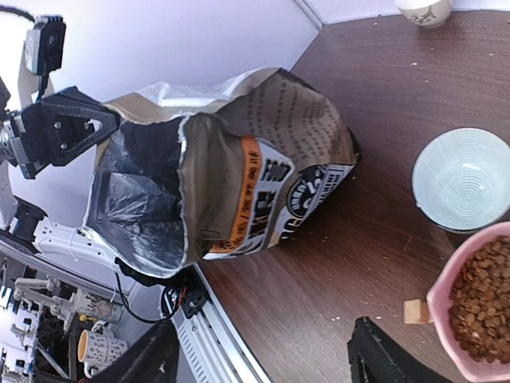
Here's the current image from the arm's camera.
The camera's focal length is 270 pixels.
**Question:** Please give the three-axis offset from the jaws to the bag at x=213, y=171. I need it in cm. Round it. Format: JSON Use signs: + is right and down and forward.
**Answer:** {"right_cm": -3, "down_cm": -3, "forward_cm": 11}

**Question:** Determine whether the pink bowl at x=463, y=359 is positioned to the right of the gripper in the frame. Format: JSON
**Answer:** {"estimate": true}

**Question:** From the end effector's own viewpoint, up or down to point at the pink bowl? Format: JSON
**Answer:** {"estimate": "down"}

